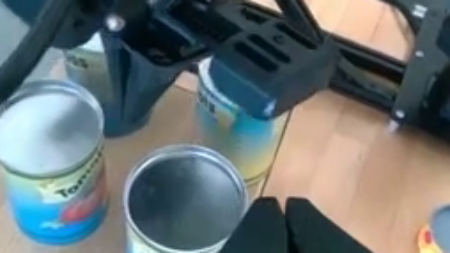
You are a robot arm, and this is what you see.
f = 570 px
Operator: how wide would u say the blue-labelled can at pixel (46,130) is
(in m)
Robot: 0.057 m
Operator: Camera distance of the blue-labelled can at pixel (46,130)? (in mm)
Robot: 324 mm
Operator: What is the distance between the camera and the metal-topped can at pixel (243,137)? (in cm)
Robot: 37.4 cm
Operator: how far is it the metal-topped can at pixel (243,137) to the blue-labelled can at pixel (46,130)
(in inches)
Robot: 4.9 in
